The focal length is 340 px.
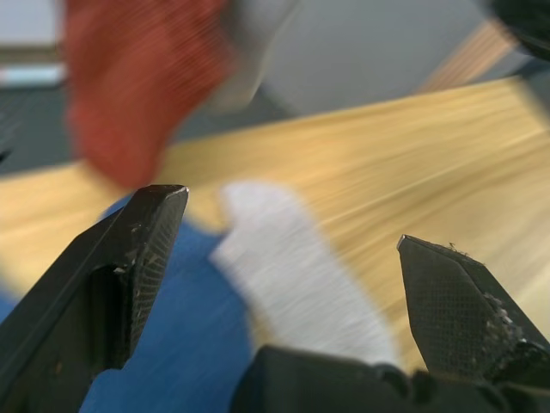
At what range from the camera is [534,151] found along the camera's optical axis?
0.404m

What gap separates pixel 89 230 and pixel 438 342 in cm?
8.3

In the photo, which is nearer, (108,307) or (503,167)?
(108,307)

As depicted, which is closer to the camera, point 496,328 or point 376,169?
point 496,328

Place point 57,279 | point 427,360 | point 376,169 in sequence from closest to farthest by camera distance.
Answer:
point 57,279 → point 427,360 → point 376,169

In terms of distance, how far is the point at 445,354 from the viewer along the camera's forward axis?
7.7 cm

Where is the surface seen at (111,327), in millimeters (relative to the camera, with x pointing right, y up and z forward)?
(-32, -24, 67)

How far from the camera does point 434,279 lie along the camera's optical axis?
8.8 cm

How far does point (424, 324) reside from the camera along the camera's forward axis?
0.089 m

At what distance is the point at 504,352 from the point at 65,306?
79 mm

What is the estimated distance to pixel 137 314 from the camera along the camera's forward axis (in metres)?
0.070

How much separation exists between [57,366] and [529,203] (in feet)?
1.402

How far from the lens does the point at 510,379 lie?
6.2 centimetres

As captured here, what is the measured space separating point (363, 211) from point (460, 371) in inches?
9.31

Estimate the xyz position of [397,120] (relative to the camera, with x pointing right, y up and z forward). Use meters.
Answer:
(0.140, 0.098, 0.386)

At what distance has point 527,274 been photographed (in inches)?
11.90

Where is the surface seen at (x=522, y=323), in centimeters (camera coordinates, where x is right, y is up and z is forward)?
(4.8, -2.3, 6.4)

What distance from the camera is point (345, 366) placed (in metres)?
0.054

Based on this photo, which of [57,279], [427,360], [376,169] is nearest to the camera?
[57,279]

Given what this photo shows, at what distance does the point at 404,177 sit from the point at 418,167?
26 mm

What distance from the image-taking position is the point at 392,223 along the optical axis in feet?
0.993

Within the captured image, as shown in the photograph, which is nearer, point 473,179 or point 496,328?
point 496,328

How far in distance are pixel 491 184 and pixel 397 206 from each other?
0.129 metres
